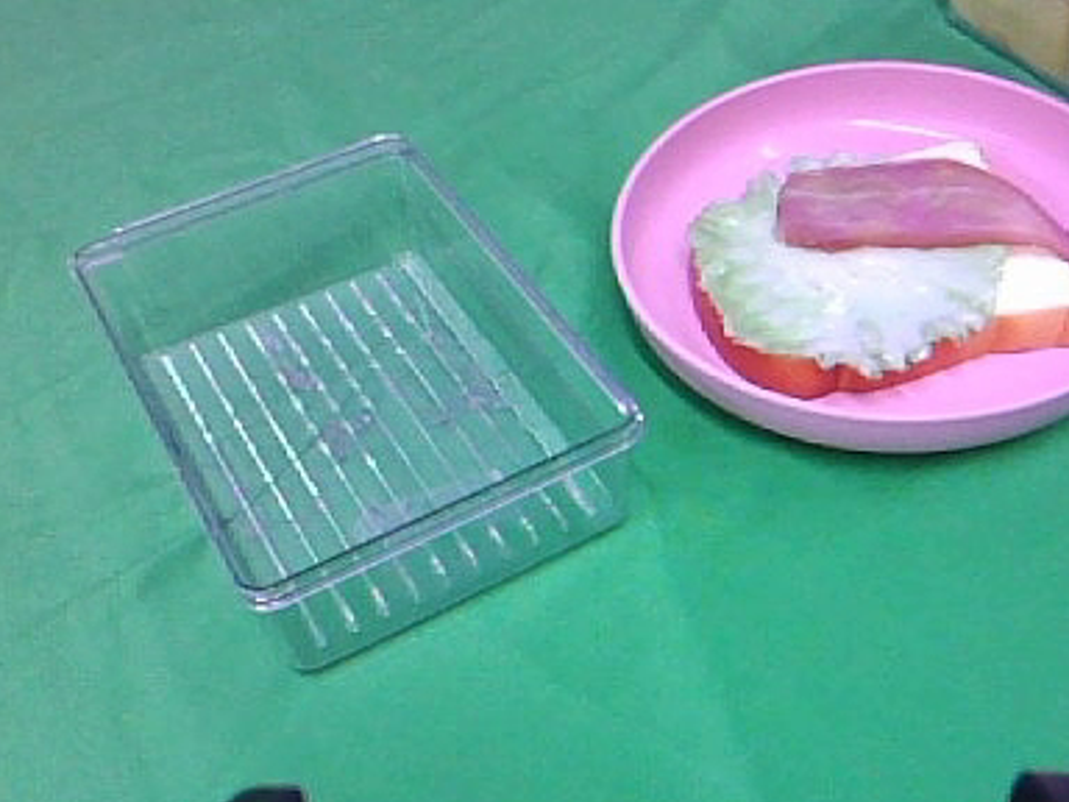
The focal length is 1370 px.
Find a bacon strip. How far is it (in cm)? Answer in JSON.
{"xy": [908, 201], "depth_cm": 52.0}
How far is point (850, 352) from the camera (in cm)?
48.1
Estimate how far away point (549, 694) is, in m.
0.423
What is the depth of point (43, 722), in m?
0.425
